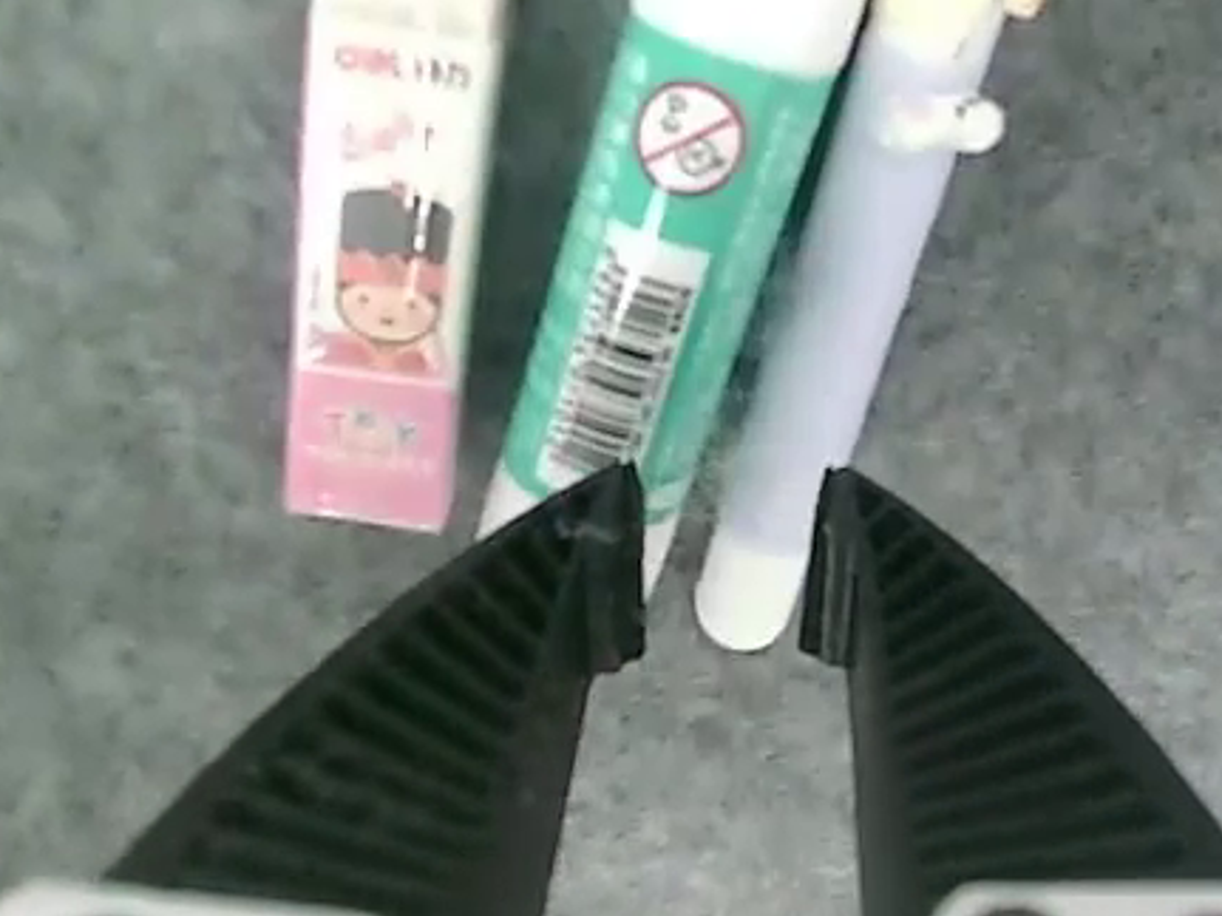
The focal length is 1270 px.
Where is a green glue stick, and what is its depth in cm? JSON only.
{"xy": [704, 140], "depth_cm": 11.7}
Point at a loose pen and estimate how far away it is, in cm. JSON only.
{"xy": [914, 112], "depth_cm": 12.3}
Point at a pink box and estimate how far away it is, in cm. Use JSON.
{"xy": [395, 211], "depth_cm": 12.0}
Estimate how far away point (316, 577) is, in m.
0.153
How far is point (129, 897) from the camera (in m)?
0.073
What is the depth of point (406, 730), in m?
0.094
